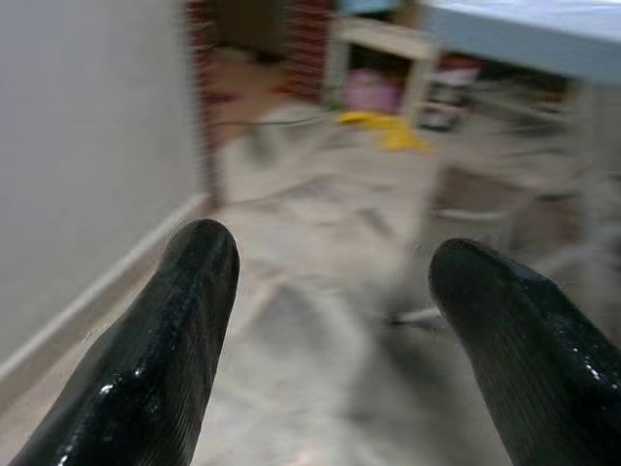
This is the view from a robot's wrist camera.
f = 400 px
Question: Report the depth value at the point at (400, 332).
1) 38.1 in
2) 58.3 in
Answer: 1)

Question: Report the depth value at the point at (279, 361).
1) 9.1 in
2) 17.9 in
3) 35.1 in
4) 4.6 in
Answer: 3)

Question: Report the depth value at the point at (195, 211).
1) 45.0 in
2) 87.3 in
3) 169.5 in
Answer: 1)

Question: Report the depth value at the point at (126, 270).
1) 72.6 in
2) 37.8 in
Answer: 2)

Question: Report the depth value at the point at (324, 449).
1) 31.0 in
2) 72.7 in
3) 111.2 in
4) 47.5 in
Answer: 1)

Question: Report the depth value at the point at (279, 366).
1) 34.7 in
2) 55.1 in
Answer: 1)

